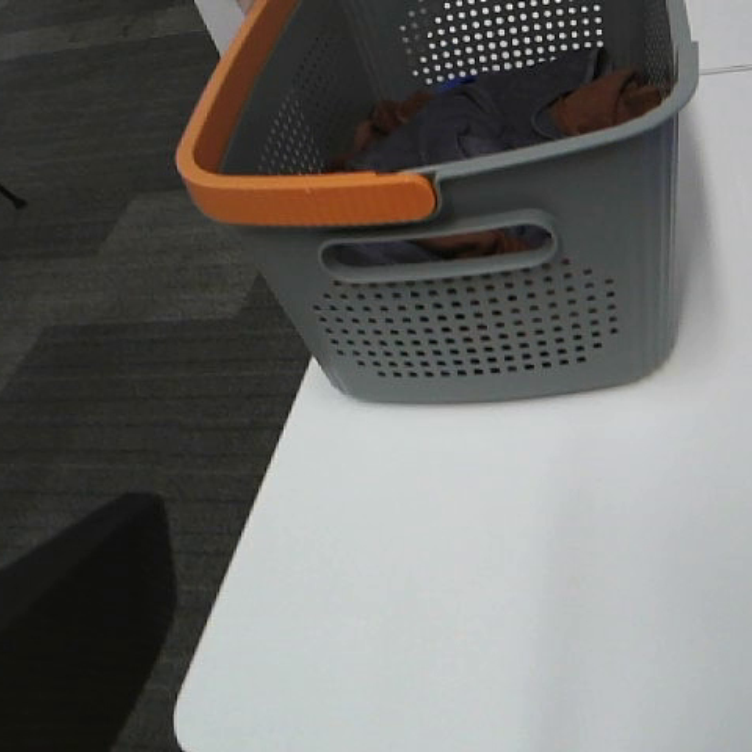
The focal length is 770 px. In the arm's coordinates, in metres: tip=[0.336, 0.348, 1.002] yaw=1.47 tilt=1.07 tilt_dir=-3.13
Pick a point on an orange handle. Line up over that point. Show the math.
Orange handle: at (292, 188)
Going straight down, the gripper lands: below the picture
Error right in the picture ≈ -0.101 m
Error up in the picture ≈ 0.225 m
Picture right, in the arm's axes = (cos(yaw), sin(yaw)) = (cos(1.47), sin(1.47)) = (0.101, 0.995)
Picture up, in the arm's axes = (-sin(yaw), cos(yaw)) = (-0.995, 0.101)
Move = error right * picture right + error up * picture up = -0.101 * (0.101, 0.995) + 0.225 * (-0.995, 0.101) = (-0.234, -0.078) m
Target = tip + move = (0.336, 0.348) + (-0.234, -0.078) = (0.102, 0.270) m
Distance to move = sqrt((-0.234)^2 + (-0.078)^2) = 0.247 m
Already lined up (within 0.02 m)? 0.247 >= 0.02, so no
